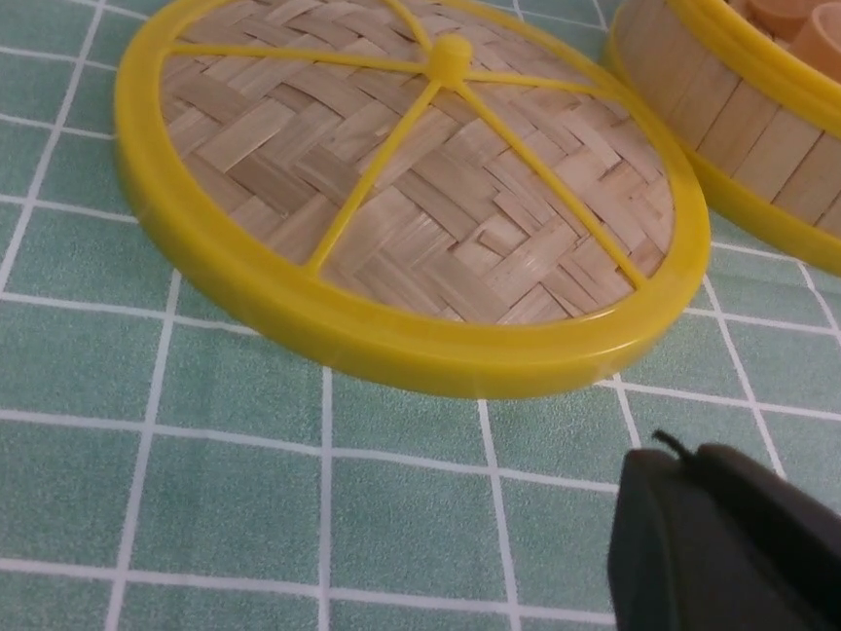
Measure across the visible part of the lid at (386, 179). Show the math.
Real span ≈ 20.4 cm
Opposite edges: (116, 100), (702, 273)
Span in the image = sqrt((702 - 116)^2 + (273 - 100)^2) = 611 px
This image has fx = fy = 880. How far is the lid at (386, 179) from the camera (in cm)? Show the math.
Distance from the camera = focal length * real span / span in the image = 880 * 20.4 / 611 = 29.4 cm
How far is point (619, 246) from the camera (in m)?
0.292
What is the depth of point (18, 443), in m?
0.215
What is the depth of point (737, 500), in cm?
9.6
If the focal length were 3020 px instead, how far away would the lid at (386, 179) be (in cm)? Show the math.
Distance from the camera = focal length * real span / span in the image = 3020 * 20.4 / 611 = 100.8 cm
